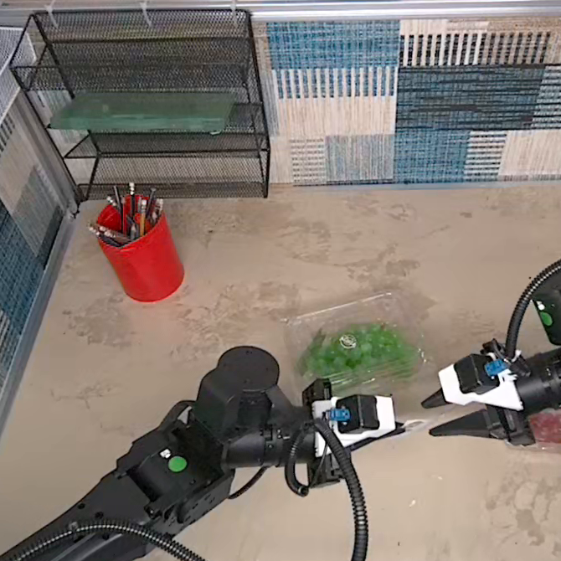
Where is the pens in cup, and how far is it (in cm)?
(130, 218), 100.8 cm
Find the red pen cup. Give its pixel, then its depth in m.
(136, 239), 0.971 m
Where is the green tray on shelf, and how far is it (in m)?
(99, 112), 1.000 m
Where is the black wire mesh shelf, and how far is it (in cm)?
(127, 98), 109.2 cm
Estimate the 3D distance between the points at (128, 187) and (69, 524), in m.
0.612
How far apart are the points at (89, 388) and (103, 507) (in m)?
0.501
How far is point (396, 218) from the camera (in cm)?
118.5
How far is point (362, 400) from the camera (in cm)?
56.4
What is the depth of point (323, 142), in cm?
119.7
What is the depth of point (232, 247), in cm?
115.4
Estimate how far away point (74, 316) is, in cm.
106.1
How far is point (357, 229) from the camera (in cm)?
117.3
